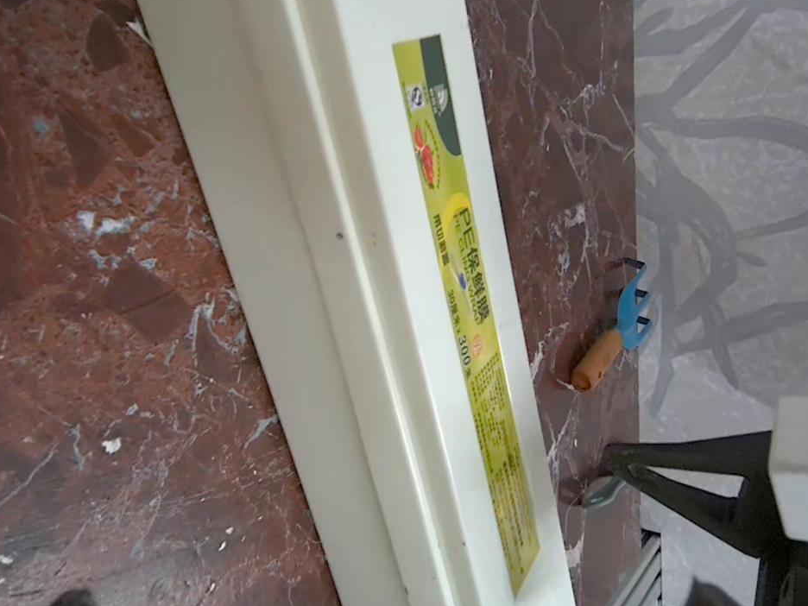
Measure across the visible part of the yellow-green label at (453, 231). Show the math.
Actual size ~ 21.1 cm
Edges: (415, 40), (523, 578)
Size in pixels = sqrt((523 - 415)**2 + (578 - 40)**2) = 549 px
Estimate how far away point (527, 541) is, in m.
0.260
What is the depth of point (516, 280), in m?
0.442
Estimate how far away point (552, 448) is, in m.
0.492
